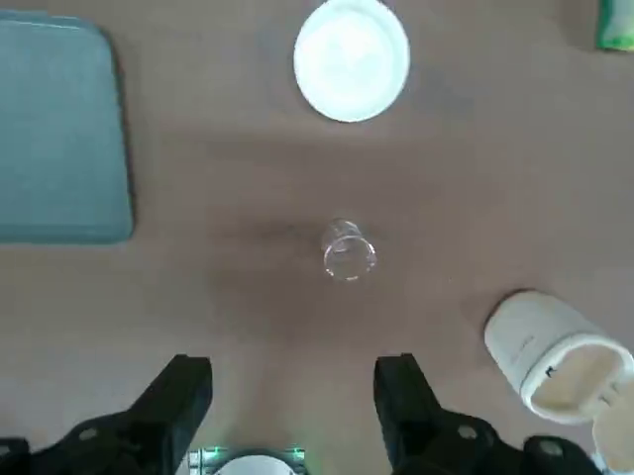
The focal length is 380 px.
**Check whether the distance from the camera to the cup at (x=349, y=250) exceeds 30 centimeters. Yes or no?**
yes

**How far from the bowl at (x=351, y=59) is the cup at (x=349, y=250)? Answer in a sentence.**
The direct distance between the cup at (x=349, y=250) and the bowl at (x=351, y=59) works out to 23.6 centimeters.

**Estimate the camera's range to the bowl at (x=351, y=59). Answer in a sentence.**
Looking through the camera, the bowl at (x=351, y=59) is about 41.9 centimeters away.

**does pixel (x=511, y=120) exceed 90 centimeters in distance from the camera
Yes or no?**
no

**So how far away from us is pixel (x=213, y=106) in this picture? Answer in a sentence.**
The range from the camera to pixel (x=213, y=106) is 43.7 centimeters.

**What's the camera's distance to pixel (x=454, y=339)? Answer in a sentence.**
Pixel (x=454, y=339) is at a depth of 60.6 centimeters.

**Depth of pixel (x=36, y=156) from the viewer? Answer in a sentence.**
The estimated depth of pixel (x=36, y=156) from the camera is 43.5 centimeters.

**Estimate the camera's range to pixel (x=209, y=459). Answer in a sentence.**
By my estimate, pixel (x=209, y=459) is 65.1 centimeters from the camera.

